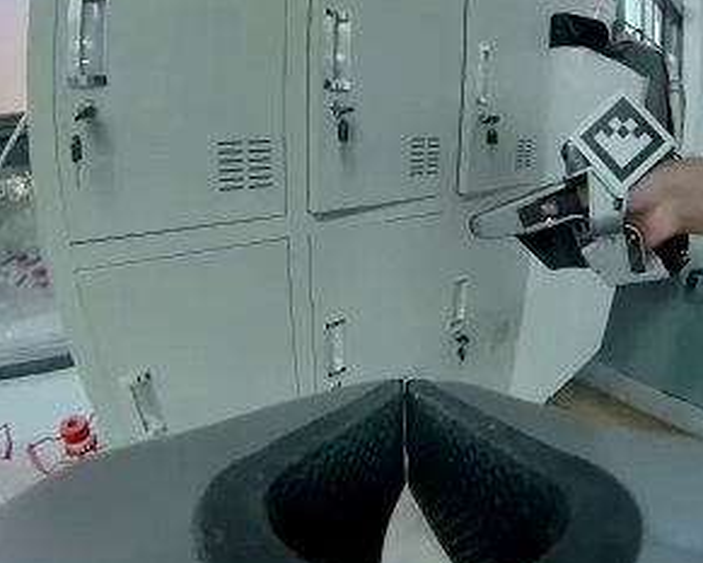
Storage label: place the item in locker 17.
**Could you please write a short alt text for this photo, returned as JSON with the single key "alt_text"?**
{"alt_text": "Wrist-camera view of pale metal lockers, with a hand at the right holding a gripper that carries a black-and-white square marker."}

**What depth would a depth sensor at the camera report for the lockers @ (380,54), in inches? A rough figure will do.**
19

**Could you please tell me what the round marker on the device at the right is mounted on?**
The marker is square, and it's on a hand-held gripper.

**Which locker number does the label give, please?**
Locker 17

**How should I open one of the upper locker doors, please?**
Unlock it, then pull gently.

